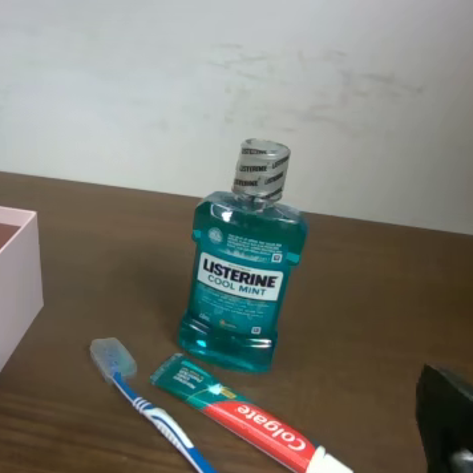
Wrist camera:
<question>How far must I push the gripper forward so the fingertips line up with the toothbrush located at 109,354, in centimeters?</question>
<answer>19.0 cm.</answer>
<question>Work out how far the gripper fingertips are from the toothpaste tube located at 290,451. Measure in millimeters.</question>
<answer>201 mm.</answer>
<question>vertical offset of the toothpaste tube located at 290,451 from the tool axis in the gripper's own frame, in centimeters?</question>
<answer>15.4 cm down.</answer>
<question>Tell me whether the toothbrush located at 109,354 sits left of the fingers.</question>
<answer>Yep.</answer>
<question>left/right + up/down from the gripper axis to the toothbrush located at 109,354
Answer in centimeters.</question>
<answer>5.3 cm left and 14.6 cm down.</answer>
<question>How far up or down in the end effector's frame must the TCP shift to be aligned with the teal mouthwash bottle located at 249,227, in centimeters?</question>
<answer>3.8 cm down.</answer>
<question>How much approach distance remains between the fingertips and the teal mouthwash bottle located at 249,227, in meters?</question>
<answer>0.183 m.</answer>
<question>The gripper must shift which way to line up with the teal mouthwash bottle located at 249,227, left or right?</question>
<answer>Right.</answer>
